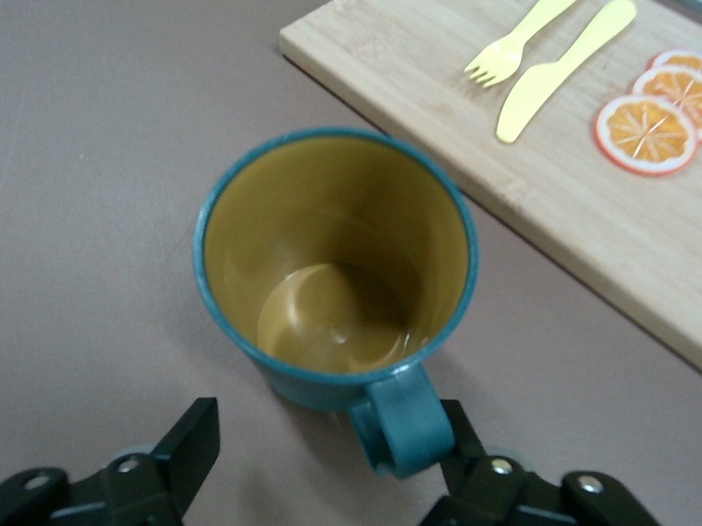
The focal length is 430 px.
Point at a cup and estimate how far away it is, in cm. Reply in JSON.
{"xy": [335, 249], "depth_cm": 20.3}
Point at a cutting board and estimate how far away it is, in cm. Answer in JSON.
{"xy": [622, 229], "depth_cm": 22.9}
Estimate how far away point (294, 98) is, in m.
0.28
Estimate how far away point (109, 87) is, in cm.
27.2
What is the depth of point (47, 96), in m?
0.27
